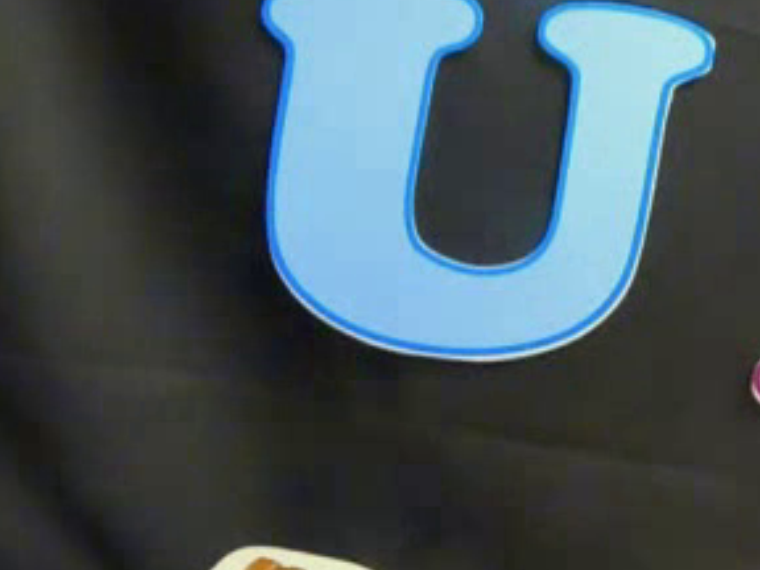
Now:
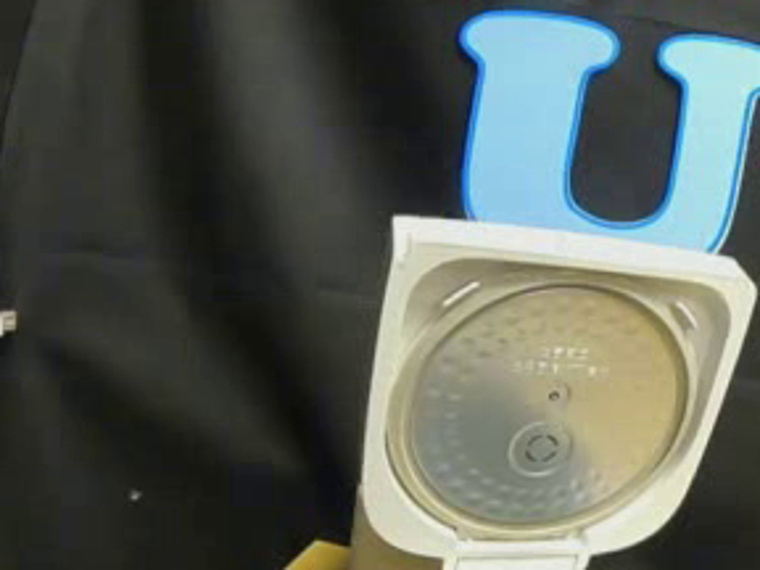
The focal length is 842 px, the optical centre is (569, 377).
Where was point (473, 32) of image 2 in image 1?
[282, 4]
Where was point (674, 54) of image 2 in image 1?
[560, 28]
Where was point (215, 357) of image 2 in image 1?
out of view
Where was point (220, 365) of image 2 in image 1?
out of view
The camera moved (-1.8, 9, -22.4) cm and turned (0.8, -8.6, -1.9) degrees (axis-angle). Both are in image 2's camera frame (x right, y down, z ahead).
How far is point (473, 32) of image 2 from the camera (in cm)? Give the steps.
Same point in image 1: (282, 4)
Lens distortion: too large to triangulate
Depth by eye ≈ 76.9 cm
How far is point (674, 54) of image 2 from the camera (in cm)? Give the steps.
Same point in image 1: (560, 28)
Lens distortion: too large to triangulate
Depth by eye ≈ 77.1 cm
